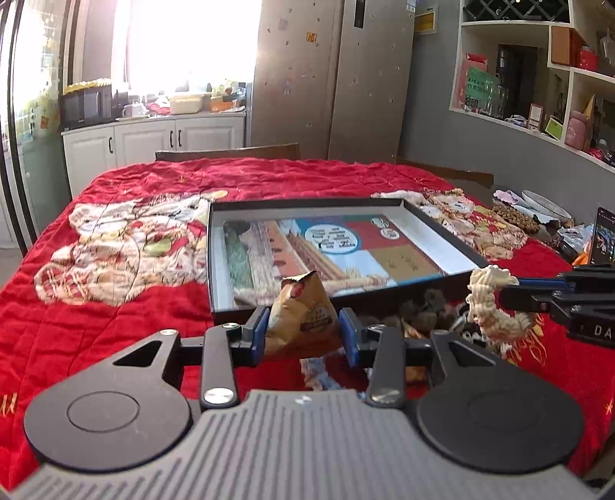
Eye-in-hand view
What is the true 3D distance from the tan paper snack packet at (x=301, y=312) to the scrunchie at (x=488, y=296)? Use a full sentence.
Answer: As the crow flies, the tan paper snack packet at (x=301, y=312) to the scrunchie at (x=488, y=296) is 12.6 centimetres.
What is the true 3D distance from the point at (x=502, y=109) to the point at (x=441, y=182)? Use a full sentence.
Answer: As the crow flies, the point at (x=502, y=109) to the point at (x=441, y=182) is 86.4 centimetres.
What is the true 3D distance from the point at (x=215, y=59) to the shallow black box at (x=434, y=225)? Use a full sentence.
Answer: As the crow flies, the point at (x=215, y=59) to the shallow black box at (x=434, y=225) is 217.8 centimetres.
